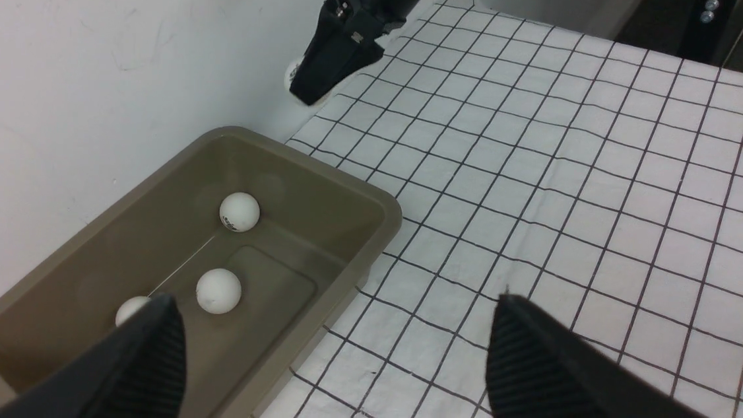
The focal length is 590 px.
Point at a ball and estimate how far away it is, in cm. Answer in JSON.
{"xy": [219, 284], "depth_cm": 52.6}
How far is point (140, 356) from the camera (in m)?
0.09
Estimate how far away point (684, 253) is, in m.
0.54
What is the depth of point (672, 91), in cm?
69.7
